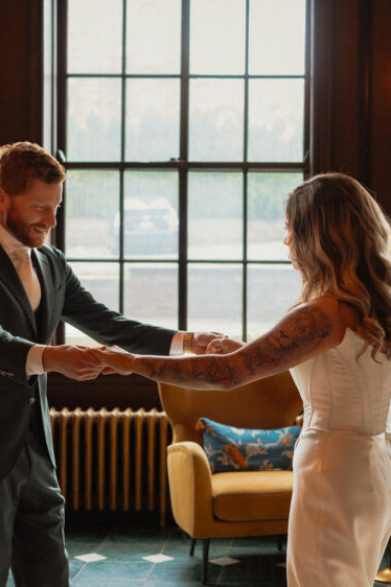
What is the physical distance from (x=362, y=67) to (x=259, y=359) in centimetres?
369

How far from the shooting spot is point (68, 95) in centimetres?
623

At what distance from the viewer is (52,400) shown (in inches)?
238

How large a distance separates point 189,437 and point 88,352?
2569 millimetres

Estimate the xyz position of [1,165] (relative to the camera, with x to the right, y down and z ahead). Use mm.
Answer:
(-509, -335, 2810)

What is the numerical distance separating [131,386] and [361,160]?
179cm

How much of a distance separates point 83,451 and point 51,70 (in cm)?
217

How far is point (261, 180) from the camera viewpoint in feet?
20.2

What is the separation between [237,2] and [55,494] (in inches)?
157

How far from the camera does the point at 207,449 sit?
505cm

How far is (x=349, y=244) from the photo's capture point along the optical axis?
247cm

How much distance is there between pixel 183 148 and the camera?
20.2 feet

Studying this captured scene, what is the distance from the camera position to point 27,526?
2890 millimetres

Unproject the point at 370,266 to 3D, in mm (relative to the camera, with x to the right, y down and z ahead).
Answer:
(406, -61, 2480)

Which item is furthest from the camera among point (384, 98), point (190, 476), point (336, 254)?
point (384, 98)

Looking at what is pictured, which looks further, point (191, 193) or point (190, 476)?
point (191, 193)

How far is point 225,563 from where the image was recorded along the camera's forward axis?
5.09 metres

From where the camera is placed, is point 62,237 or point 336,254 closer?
point 336,254

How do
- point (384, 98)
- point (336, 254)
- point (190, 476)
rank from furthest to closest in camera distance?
point (384, 98)
point (190, 476)
point (336, 254)

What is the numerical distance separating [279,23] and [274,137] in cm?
65

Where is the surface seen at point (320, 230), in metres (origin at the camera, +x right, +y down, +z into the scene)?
(0.29, -0.15, 2.49)

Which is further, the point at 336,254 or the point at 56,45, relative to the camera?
the point at 56,45

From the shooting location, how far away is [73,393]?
6058mm
